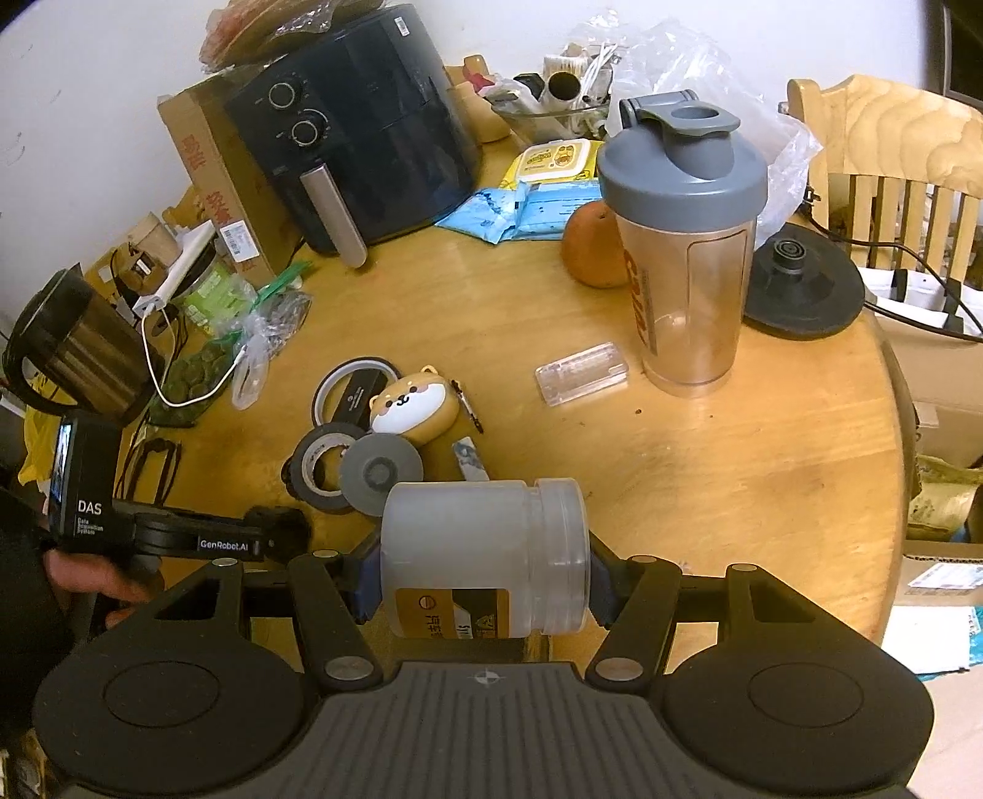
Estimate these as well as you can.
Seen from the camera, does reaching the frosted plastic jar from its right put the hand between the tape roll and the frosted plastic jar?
no
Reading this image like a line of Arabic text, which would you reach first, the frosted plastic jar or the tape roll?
the frosted plastic jar
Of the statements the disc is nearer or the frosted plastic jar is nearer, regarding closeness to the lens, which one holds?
the frosted plastic jar is nearer
